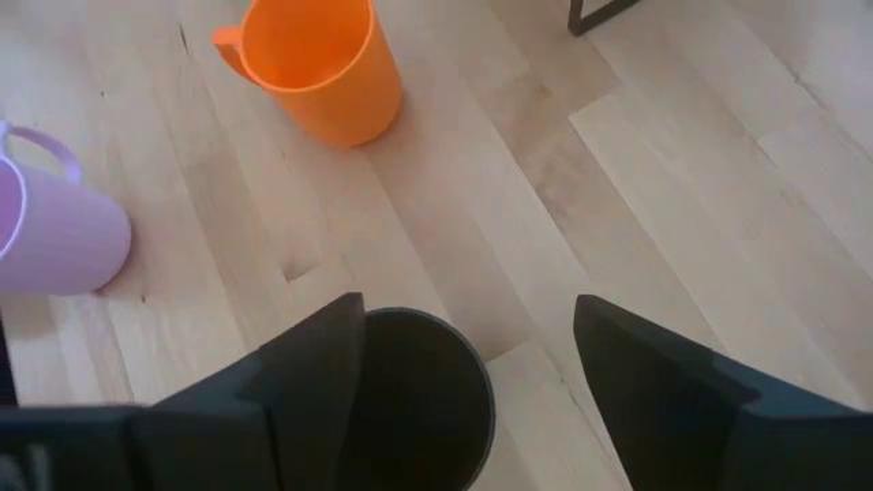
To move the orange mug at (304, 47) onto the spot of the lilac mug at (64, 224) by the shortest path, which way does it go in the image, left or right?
Left.
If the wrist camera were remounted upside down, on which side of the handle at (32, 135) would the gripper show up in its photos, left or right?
Left.
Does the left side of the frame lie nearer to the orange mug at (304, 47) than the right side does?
Yes.
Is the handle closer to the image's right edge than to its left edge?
No.
